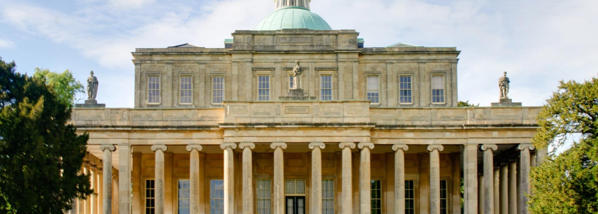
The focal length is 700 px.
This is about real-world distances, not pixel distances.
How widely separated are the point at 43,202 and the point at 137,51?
16.1 m

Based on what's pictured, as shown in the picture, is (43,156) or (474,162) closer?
(43,156)

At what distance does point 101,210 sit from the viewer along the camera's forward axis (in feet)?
148

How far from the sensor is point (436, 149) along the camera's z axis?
39188 millimetres

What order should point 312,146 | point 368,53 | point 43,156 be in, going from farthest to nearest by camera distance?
point 368,53 > point 312,146 > point 43,156

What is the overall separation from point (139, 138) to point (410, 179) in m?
16.8

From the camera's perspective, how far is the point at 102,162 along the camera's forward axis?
46125mm

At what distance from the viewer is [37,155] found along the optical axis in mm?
30297

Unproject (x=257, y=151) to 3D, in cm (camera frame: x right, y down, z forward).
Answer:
(-247, 263, 4184)

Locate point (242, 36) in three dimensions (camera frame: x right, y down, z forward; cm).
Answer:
(-354, -443, 4397)

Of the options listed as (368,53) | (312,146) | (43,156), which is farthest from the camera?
(368,53)

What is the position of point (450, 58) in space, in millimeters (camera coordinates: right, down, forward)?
(9729, -3108, 45000)

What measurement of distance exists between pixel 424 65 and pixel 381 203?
9214 millimetres

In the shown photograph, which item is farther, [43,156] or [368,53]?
[368,53]

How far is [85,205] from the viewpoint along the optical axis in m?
43.0

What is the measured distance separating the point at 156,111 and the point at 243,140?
5.38 m

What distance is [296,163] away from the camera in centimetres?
4338

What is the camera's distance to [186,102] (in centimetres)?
4462

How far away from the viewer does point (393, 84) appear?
4488cm

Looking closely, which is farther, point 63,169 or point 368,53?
point 368,53

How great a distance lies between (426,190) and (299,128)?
10404mm

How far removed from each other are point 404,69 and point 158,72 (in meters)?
15.7

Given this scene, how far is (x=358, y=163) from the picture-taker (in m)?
42.3
